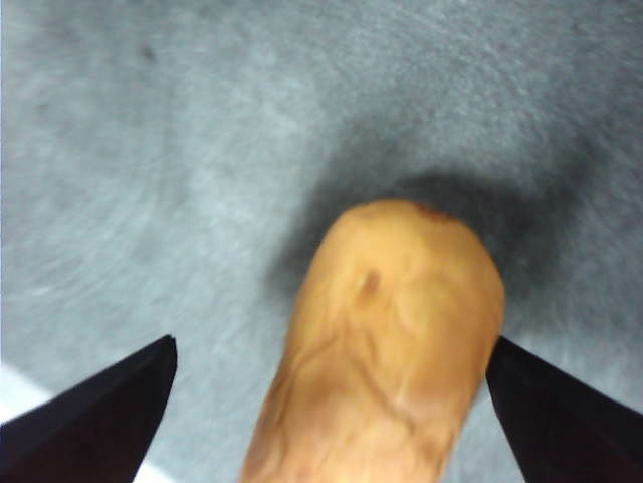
From fingertips to the orange-brown potato, what's the distance? From the end effector fingertips to the orange-brown potato it is 3.3 centimetres.
